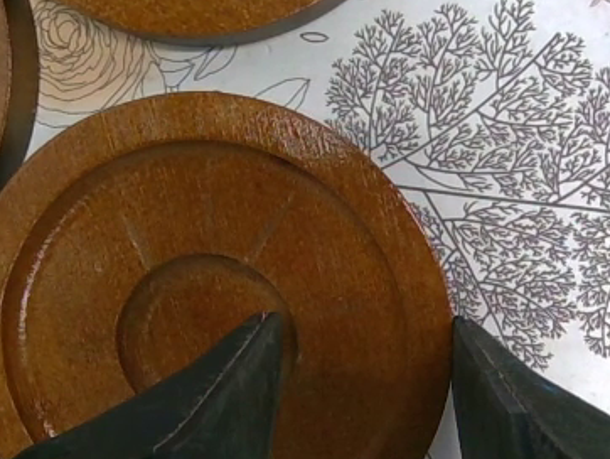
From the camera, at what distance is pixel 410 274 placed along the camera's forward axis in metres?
0.140

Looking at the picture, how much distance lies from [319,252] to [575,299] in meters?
0.060

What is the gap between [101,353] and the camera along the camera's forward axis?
15.4 cm

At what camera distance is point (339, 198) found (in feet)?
0.464

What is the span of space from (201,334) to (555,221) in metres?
0.084

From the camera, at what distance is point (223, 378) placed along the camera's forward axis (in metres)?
0.104

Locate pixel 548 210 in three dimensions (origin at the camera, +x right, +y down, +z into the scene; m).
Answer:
(0.055, -0.004, 0.145)

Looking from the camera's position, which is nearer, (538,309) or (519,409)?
(519,409)

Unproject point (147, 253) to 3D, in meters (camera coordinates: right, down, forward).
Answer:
(-0.035, 0.006, 0.150)

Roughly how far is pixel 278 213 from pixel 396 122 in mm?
33

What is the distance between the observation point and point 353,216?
0.142 metres

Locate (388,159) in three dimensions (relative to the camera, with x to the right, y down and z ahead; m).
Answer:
(0.019, -0.016, 0.149)

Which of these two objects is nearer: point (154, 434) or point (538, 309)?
point (154, 434)

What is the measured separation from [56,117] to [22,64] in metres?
0.013

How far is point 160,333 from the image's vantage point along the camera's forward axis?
155 millimetres

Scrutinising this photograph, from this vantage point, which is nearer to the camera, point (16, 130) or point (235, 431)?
point (235, 431)

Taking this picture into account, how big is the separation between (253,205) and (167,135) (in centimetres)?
2.3

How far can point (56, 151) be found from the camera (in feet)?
0.478

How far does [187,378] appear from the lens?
4.15 inches

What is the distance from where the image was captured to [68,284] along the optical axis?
15.3 cm

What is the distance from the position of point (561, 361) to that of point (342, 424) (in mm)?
53
